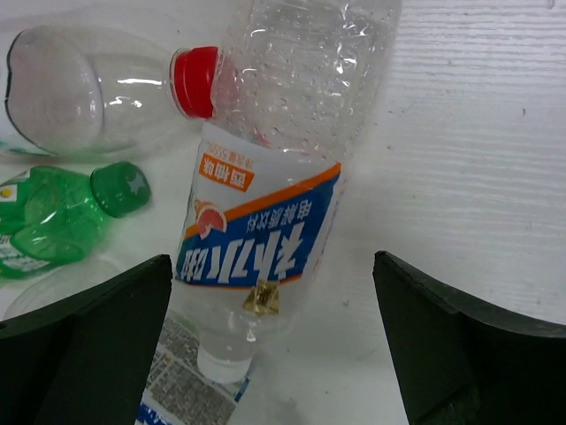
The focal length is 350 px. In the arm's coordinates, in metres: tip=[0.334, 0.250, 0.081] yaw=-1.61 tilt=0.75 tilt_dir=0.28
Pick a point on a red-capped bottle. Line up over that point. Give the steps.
Red-capped bottle: at (87, 97)
Where the gripper would land: (272, 260)
Gap right in the picture ≈ -0.095 m
Gap up in the picture ≈ 0.073 m
Picture right, in the arm's axes = (cos(yaw), sin(yaw)) = (cos(-1.61), sin(-1.61)) = (-0.039, -0.999)
Picture up, in the arm's axes = (-sin(yaw), cos(yaw)) = (0.999, -0.039)
Move = gap right × picture right + gap up × picture up = -0.095 × (-0.039, -0.999) + 0.073 × (0.999, -0.039) = (0.077, 0.092) m
Goal = tip + move = (0.334, 0.250) + (0.077, 0.092) = (0.411, 0.342) m
Distance to move = √(0.077² + 0.092²) = 0.120 m
Lined up before moving (within 0.02 m)? 0.120 ≥ 0.02, so no
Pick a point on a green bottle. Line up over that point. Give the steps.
Green bottle: at (53, 217)
Where the gripper would land: (272, 260)
Gap right in the picture ≈ -0.137 m
Gap up in the picture ≈ 0.012 m
Picture right, in the arm's axes = (cos(yaw), sin(yaw)) = (cos(-1.61), sin(-1.61)) = (-0.039, -0.999)
Picture up, in the arm's axes = (-sin(yaw), cos(yaw)) = (0.999, -0.039)
Move = gap right × picture right + gap up × picture up = -0.137 × (-0.039, -0.999) + 0.012 × (0.999, -0.039) = (0.017, 0.136) m
Goal = tip + move = (0.334, 0.250) + (0.017, 0.136) = (0.351, 0.386) m
Distance to move = √(0.017² + 0.136²) = 0.137 m
Lined up before moving (within 0.02 m)? 0.137 ≥ 0.02, so no
